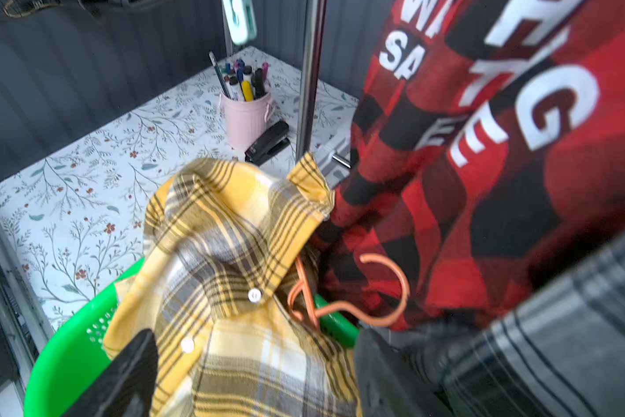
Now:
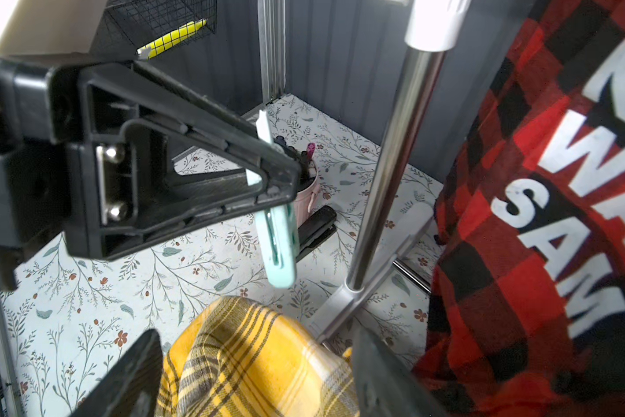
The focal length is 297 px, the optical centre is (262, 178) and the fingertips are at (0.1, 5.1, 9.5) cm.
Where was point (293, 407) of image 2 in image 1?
[249, 211]
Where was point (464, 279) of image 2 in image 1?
[367, 120]
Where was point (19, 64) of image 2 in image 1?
out of view
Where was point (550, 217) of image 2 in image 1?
[408, 51]
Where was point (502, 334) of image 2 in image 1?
[386, 141]
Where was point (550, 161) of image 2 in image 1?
[406, 14]
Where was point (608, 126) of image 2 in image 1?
out of view
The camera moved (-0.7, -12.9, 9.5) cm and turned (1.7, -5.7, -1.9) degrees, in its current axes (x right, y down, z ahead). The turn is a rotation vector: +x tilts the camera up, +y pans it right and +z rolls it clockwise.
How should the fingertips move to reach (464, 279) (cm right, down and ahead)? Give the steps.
Match in image 1: (367, 120)
Lens distortion: small, but non-square pixels can throw off triangulation
Depth by eye ≈ 24.7 cm
Right of the camera ≈ 17.0 cm
Down from the camera ≈ 7.9 cm
From the fingertips = (right, down, depth) - fingertips = (17.0, 7.9, 24.7) - (0.1, 5.1, 9.5) = (16.9, 2.8, 15.2) cm
Would closing now pinch that exact spot? no
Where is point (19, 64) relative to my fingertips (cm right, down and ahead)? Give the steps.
Match in image 1: out of view, so can't triangulate
Depth by eye ≈ 8.3 cm
Right of the camera ≈ -6.8 cm
Down from the camera ≈ -3.0 cm
From the fingertips = (right, down, depth) - fingertips = (-6.8, -3.0, 8.3) - (0.1, 5.1, 9.5) = (-6.9, -8.1, -1.2) cm
Would closing now pinch that exact spot? no
